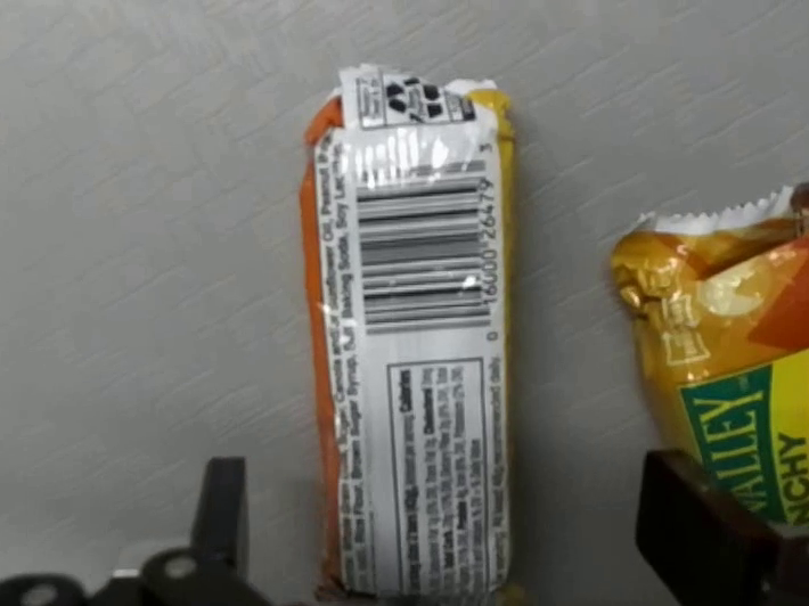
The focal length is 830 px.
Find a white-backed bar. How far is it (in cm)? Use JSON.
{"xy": [414, 365], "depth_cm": 16.5}
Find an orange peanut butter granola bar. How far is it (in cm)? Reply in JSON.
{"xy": [784, 389], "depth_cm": 16.2}
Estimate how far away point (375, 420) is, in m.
0.167
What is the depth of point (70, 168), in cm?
18.8
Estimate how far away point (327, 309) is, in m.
0.167
